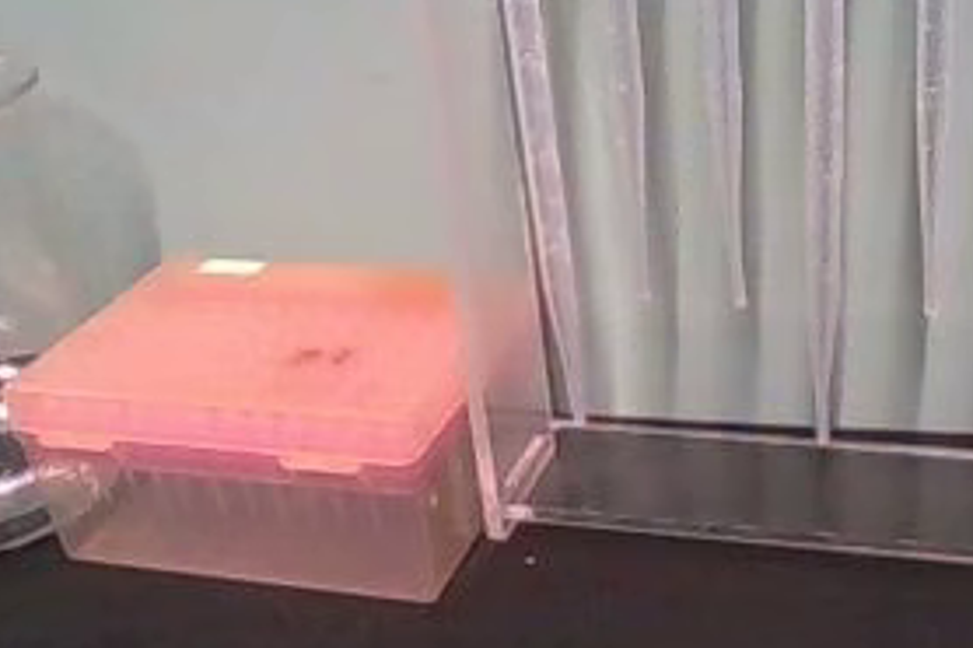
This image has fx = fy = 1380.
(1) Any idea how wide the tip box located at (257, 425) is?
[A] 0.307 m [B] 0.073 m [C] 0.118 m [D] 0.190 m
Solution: [C] 0.118 m
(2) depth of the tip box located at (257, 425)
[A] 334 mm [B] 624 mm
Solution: [A] 334 mm
